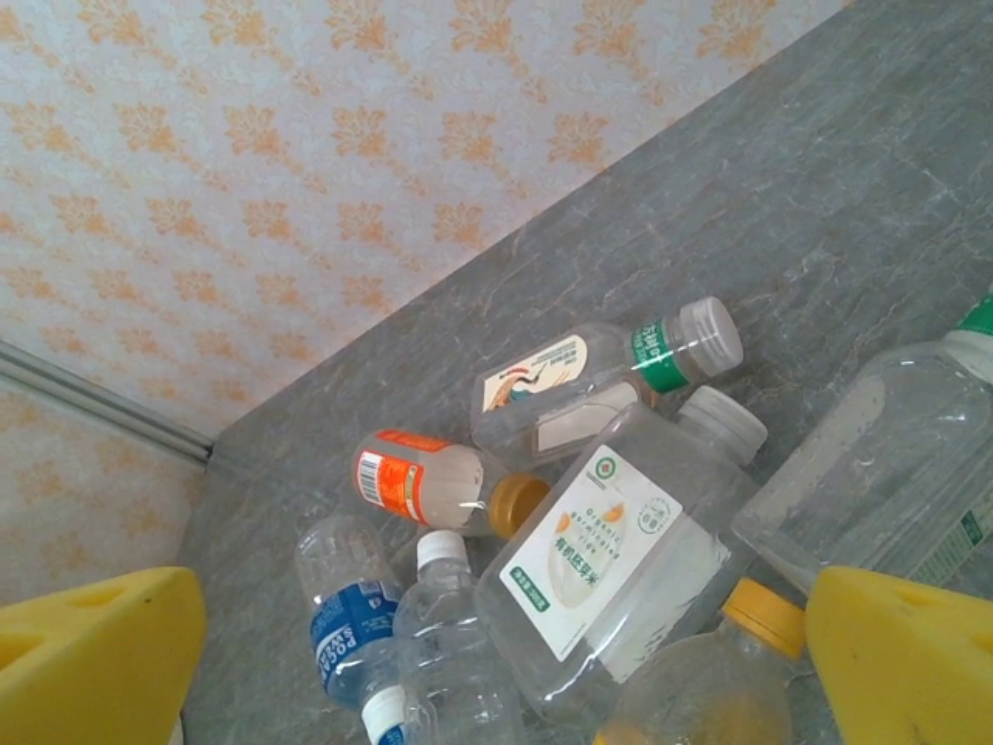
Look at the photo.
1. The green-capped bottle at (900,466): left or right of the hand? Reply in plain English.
To center on the green-capped bottle at (900,466), the arm must translate right.
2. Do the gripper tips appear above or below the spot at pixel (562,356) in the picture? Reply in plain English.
The gripper tips appear below the spot at pixel (562,356) in the picture.
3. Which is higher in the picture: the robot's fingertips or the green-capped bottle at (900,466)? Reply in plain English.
In the picture, the green-capped bottle at (900,466) appears higher than the robot's fingertips.
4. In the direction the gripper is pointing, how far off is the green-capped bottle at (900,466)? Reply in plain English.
Measured along the approach axis, the fingertips are short of the green-capped bottle at (900,466) by 0.103 m.
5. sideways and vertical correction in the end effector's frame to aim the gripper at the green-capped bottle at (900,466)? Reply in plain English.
In the tool frame, pointing the fingers straight at the green-capped bottle at (900,466) calls for a shift of 0.137 m to the right and 0.049 m down.
